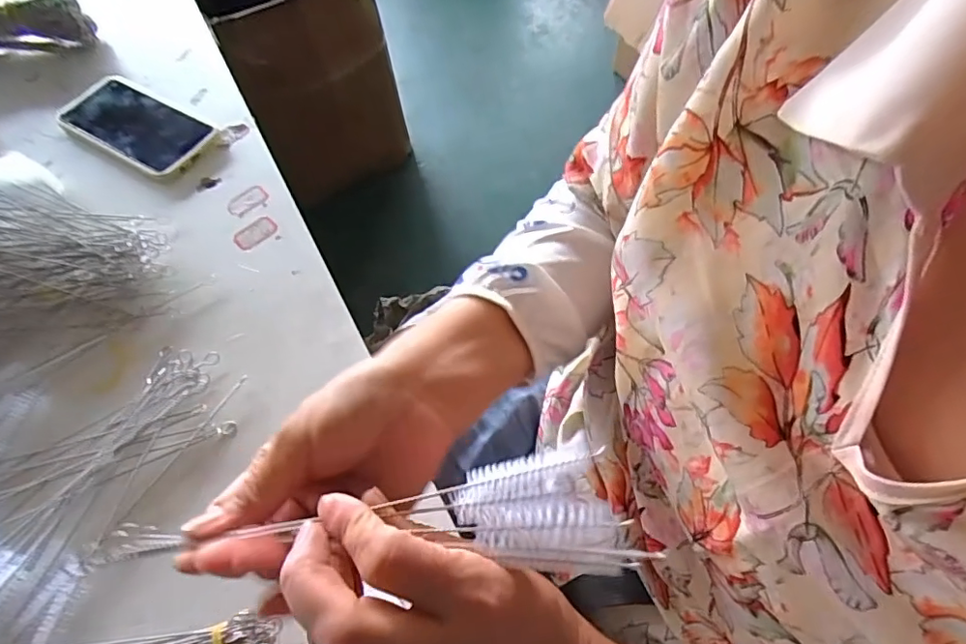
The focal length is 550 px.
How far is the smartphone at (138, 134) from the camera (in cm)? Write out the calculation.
Opposite edges: (80, 96), (195, 159)
True size parallel to the image plane ≈ 12.9 cm
Size in the image = √((195 − 80)² + (159 − 96)²) = 131 px
Distance from the camera = focal length × true size / size in the image = 550 × 12.9 / 131 = 54.2 cm
